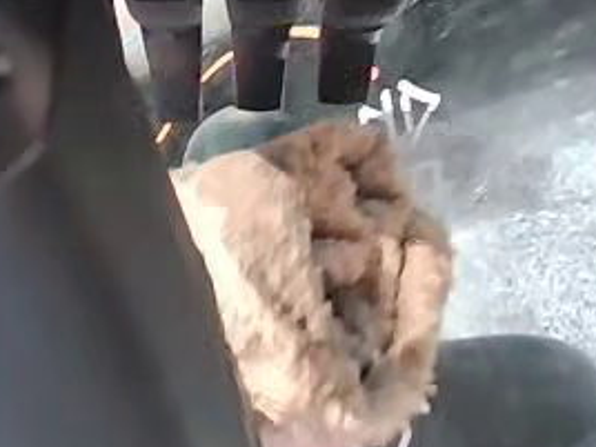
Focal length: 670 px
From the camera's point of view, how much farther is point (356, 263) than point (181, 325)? about 0.044m
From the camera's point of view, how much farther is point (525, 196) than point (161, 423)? about 0.097m
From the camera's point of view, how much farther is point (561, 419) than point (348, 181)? about 0.024m
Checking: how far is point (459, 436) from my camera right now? about 0.143m
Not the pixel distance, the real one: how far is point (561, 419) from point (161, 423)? about 0.093m
